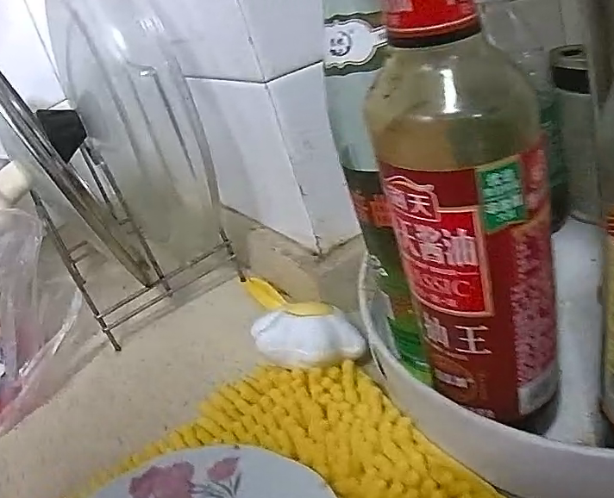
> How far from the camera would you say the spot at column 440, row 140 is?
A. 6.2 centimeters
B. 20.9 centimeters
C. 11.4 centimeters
B
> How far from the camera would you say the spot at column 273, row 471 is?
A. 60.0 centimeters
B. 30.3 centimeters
B
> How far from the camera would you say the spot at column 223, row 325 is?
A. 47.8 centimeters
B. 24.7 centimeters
A
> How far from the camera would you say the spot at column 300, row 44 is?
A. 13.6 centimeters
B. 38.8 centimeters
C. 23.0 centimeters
B
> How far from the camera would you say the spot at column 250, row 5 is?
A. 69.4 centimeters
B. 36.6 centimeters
B
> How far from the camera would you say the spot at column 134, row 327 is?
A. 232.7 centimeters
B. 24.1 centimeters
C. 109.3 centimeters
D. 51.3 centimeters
D
